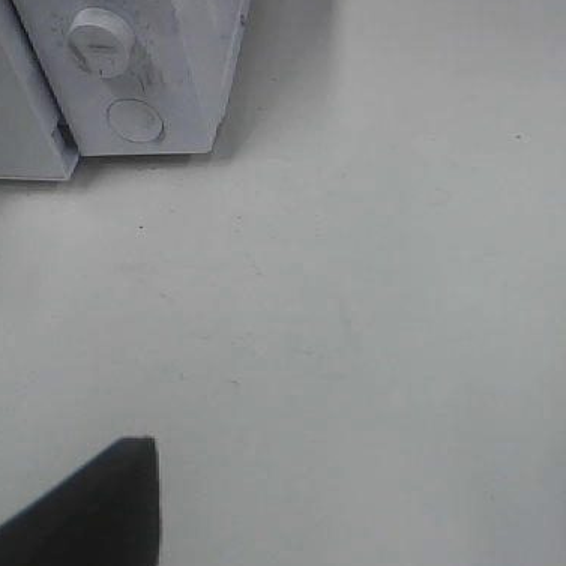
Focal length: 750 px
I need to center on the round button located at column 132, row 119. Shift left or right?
Confirmed: left.

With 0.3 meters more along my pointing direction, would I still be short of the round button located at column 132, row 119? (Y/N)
Y

